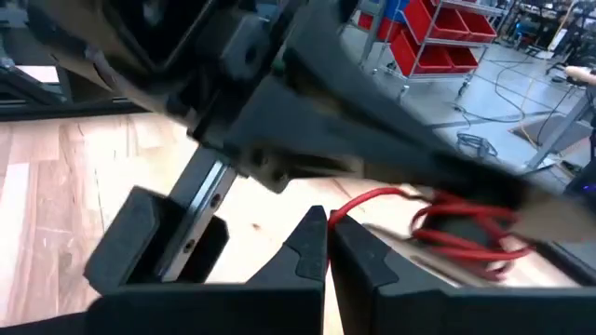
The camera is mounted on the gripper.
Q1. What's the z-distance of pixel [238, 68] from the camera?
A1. 106 mm from the camera.

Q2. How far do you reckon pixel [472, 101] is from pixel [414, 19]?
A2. Somewhere around 1313 mm.

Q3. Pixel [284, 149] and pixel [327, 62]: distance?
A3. About 34 mm.

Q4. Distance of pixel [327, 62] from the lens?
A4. Looks like 106 mm.

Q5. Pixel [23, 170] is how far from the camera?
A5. It's roughly 321 mm from the lens.

